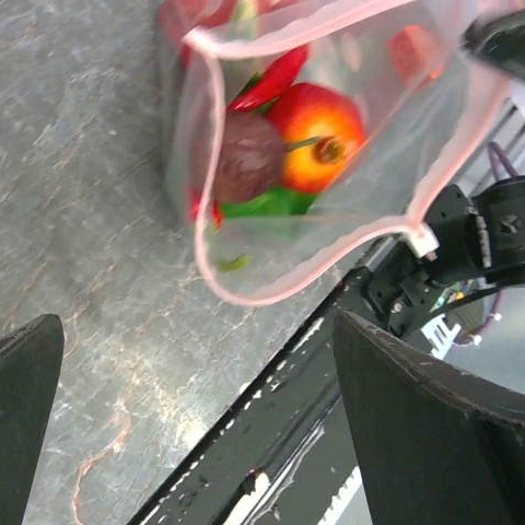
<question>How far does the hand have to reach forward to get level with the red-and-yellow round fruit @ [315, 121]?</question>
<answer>approx. 0.145m</answer>
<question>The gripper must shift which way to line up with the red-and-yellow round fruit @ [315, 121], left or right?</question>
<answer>right</answer>
